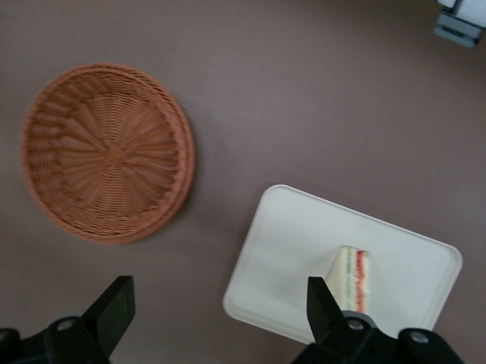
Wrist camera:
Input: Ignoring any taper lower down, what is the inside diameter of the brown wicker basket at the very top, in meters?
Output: 0.274
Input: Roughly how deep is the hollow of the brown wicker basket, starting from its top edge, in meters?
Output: 0.042
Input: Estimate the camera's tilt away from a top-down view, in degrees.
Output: 5
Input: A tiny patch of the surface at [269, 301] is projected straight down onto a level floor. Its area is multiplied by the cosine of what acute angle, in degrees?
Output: 1
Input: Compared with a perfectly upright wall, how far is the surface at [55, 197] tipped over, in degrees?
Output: 36
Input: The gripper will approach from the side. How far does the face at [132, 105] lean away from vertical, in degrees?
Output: 86
